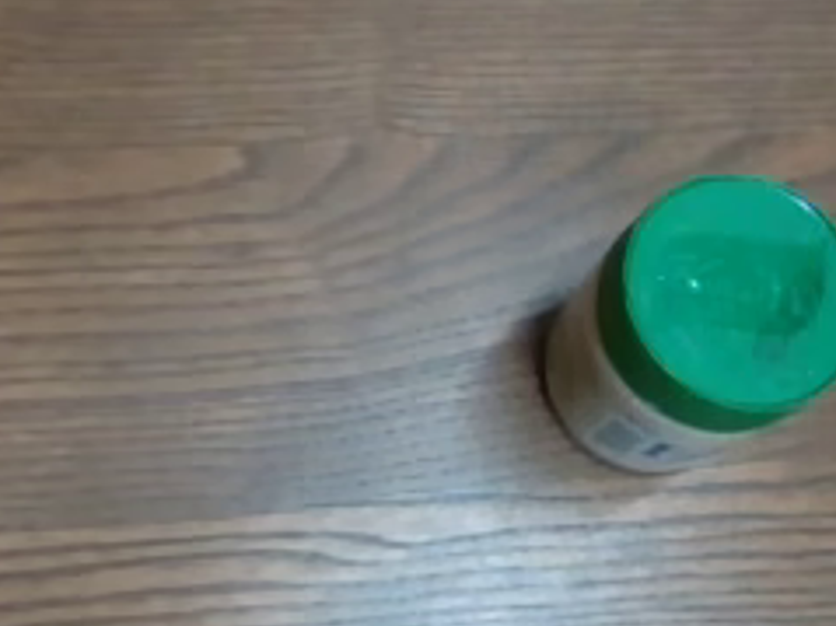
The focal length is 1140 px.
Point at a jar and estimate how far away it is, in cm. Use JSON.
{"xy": [708, 323], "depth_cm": 28.6}
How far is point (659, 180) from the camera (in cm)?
39.2
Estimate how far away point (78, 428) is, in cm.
34.3
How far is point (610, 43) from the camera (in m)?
0.41
